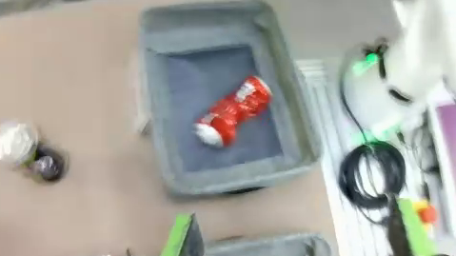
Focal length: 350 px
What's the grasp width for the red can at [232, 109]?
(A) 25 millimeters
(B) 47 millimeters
B
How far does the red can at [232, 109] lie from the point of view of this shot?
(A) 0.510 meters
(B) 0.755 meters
A
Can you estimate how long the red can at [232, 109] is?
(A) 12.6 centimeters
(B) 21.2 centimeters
A
